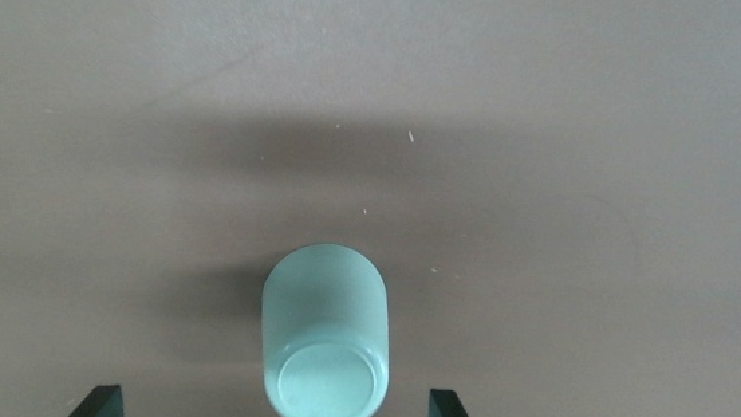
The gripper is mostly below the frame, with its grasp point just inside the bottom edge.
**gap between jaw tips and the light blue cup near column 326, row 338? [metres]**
around 0.065 meters

